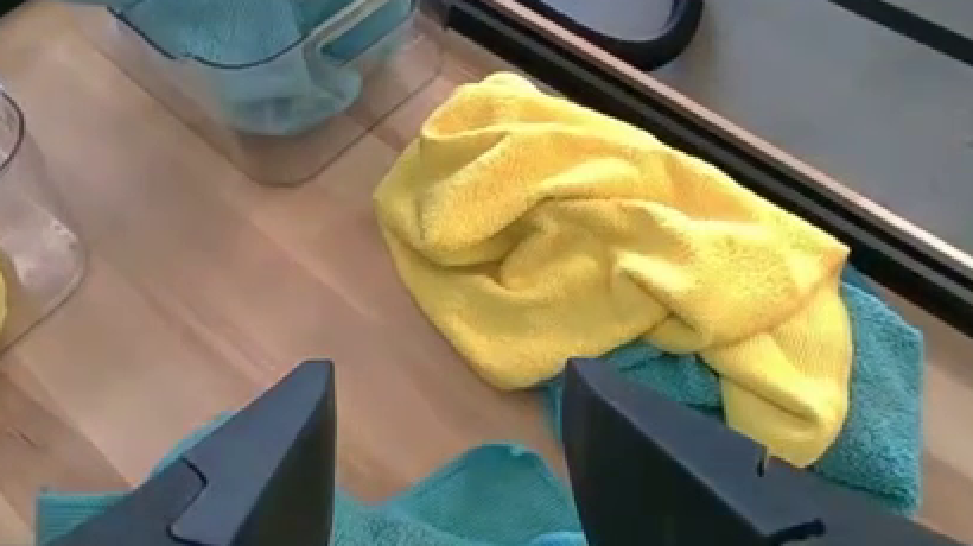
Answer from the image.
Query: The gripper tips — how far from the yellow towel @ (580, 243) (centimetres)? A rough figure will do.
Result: Estimated at 27 cm.
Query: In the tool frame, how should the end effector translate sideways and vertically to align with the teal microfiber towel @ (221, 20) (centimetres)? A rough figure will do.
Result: It's 9 cm left and 3 cm up.
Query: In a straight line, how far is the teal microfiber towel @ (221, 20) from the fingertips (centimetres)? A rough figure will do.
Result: approx 32 cm
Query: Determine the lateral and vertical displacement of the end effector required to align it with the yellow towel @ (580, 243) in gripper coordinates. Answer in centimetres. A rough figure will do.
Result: It's 8 cm right and 6 cm down.
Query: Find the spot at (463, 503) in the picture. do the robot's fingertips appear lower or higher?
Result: In the picture, the robot's fingertips appear higher than the spot at (463, 503).
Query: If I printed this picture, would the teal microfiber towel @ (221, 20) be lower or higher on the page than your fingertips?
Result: In the picture, the teal microfiber towel @ (221, 20) appears higher than the fingertips.
